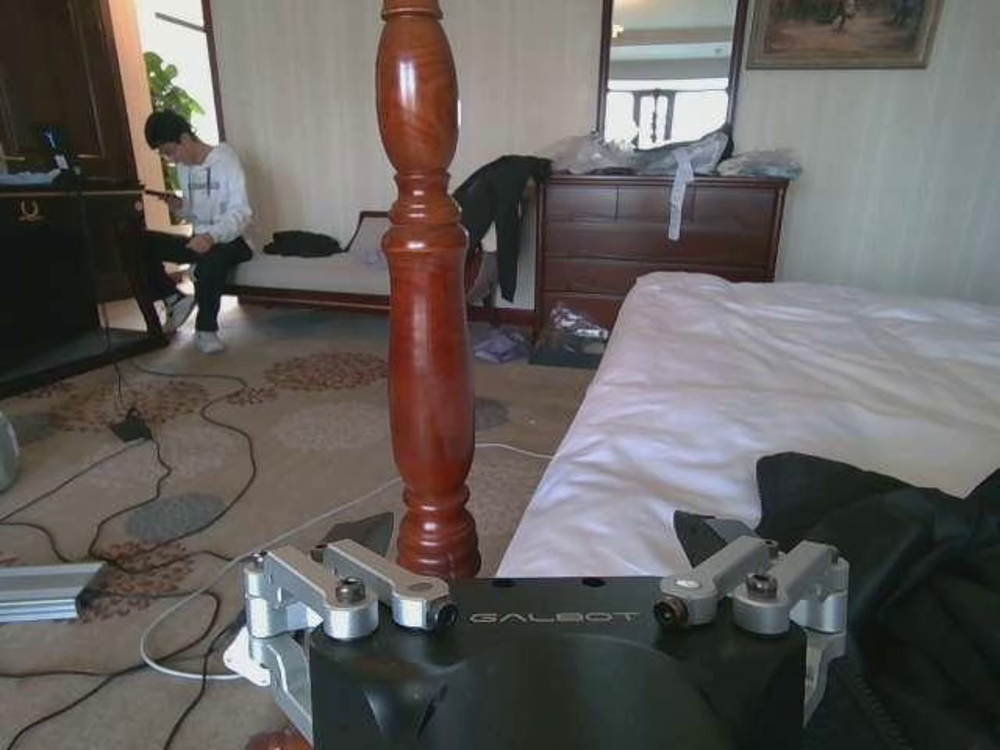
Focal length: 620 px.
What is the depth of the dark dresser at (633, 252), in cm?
297.3
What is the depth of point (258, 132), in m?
3.84
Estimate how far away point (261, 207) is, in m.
3.98
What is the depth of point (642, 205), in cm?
295.7
